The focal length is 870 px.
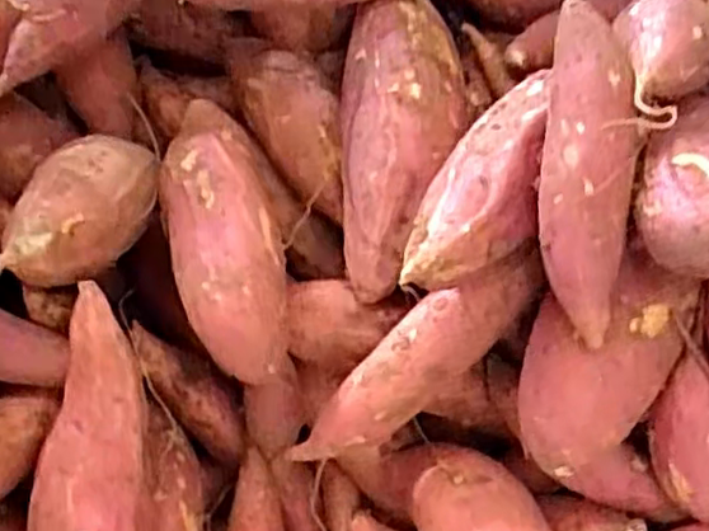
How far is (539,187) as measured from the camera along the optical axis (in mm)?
364

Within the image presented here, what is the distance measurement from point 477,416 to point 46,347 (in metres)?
0.22

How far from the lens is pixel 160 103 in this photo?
517 mm

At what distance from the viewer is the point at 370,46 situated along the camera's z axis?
43.7 cm

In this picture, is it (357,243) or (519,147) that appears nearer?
(519,147)

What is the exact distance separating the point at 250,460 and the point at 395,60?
21.4 centimetres

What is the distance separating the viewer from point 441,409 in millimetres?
448

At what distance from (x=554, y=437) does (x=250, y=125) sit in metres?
0.25

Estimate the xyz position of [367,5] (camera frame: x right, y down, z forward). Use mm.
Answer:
(7, -131, 458)

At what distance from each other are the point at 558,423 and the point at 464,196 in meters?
0.10

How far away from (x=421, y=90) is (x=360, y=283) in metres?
0.10

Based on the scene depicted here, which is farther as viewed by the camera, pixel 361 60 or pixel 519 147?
pixel 361 60

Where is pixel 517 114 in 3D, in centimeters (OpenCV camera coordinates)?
(7.2, -6.5, 39.3)

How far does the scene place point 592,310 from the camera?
1.184 feet

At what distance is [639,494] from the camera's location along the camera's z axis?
417 mm

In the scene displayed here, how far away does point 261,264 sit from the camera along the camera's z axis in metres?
0.40

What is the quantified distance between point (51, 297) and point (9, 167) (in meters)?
0.09

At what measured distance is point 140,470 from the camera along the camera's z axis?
0.39m

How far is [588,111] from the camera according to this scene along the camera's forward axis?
0.36 metres

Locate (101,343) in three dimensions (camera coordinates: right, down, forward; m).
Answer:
(-0.114, 0.035, 0.386)
